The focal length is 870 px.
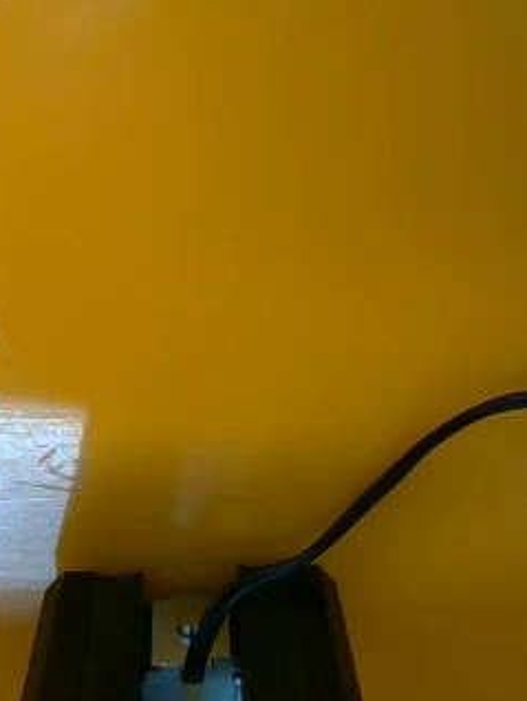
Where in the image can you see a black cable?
(413,455)

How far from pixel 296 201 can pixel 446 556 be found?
0.047 meters

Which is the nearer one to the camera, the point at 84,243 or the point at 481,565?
the point at 84,243

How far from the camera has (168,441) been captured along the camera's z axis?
0.303 ft

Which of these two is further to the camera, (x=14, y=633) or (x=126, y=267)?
(x=14, y=633)

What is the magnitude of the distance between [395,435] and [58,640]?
4.0 cm

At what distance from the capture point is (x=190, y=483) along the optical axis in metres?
0.095

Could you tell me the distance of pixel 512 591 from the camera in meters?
0.106

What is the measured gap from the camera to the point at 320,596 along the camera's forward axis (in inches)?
3.89

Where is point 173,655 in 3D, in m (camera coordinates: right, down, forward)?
(-0.010, 0.033, 0.101)

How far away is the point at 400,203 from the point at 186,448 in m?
0.034

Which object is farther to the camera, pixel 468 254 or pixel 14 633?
pixel 14 633

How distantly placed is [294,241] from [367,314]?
1.1 cm

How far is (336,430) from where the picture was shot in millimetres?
92

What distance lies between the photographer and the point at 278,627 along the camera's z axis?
0.095 metres

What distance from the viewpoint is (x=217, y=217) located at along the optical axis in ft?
0.255

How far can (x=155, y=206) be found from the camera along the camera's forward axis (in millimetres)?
77

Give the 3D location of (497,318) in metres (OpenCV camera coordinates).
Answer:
(0.022, -0.003, 0.085)
